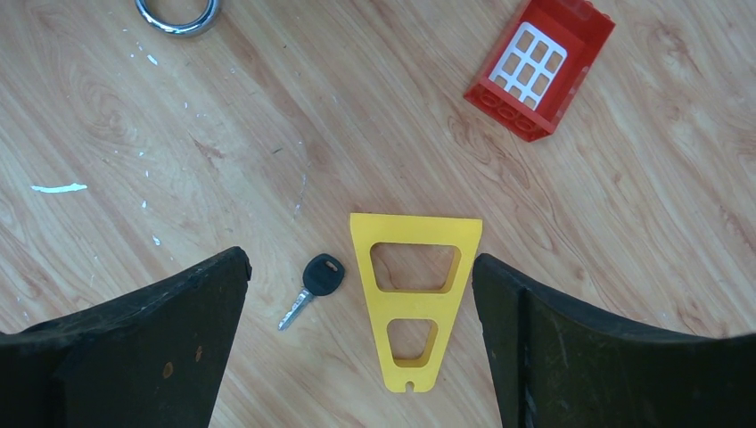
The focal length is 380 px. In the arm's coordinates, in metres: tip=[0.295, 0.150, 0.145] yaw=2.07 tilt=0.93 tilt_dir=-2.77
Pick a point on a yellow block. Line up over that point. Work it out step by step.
Yellow block: pixel (431, 305)
Where the gripper would land: (338, 244)
Error right in the image ~ 0.065 m
Error up in the image ~ -0.042 m
Image right, in the arm's axes = (cos(yaw), sin(yaw)) = (cos(2.07), sin(2.07)) = (-0.479, 0.878)
Image up, in the arm's axes = (-sin(yaw), cos(yaw)) = (-0.878, -0.479)
Move = error right * image right + error up * image up = 0.065 * (-0.479, 0.878) + (-0.042) * (-0.878, -0.479) = (0.006, 0.077) m
New position = tip + move = (0.295, 0.150) + (0.006, 0.077) = (0.301, 0.227) m
Distance to move = sqrt(0.006**2 + 0.077**2) = 0.077 m
Lined up before moving (within 0.02 m)? 0.077 >= 0.02, so no
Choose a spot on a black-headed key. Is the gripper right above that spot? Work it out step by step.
Black-headed key: pixel (324, 271)
Where the gripper would land: (338, 244)
Error right in the image ~ -0.010 m
Error up in the image ~ -0.018 m
Image right, in the arm's axes = (cos(yaw), sin(yaw)) = (cos(2.07), sin(2.07)) = (-0.479, 0.878)
Image up, in the arm's axes = (-sin(yaw), cos(yaw)) = (-0.878, -0.479)
Move = error right * image right + error up * image up = -0.010 * (-0.479, 0.878) + (-0.018) * (-0.878, -0.479) = (0.021, 0.000) m
New position = tip + move = (0.295, 0.150) + (0.021, 0.000) = (0.316, 0.150) m
Distance to move = sqrt(0.021**2 + 0.000**2) = 0.021 m
Lined up (within 0.02 m)? 0.021 >= 0.02, so no
